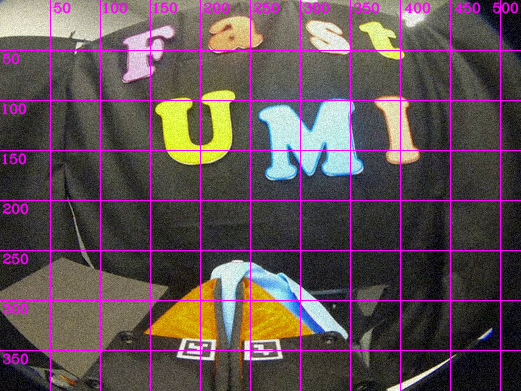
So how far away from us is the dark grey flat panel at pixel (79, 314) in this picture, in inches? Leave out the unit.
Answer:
8.9
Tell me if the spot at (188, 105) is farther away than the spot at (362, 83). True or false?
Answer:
True
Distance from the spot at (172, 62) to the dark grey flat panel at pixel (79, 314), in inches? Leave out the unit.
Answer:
41.4
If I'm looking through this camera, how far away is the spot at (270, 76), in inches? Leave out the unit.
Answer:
29.4
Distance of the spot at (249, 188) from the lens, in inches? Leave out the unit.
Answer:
33.1
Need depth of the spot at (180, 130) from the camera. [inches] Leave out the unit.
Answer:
32.2
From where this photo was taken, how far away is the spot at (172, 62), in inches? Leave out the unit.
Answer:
29.6
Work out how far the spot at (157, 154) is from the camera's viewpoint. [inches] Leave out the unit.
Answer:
32.6
